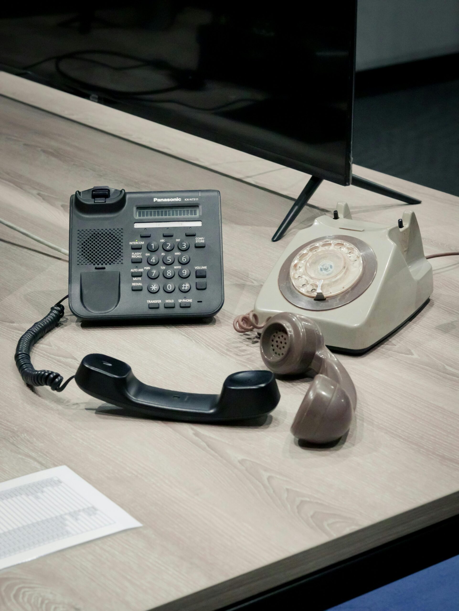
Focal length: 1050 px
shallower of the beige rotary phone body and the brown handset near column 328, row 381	The brown handset
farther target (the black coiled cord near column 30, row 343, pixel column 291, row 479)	The black coiled cord near column 30, row 343
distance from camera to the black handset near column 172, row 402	1034 mm
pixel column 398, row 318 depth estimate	1176 mm
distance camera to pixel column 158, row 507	930 mm
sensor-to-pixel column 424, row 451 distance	993 mm
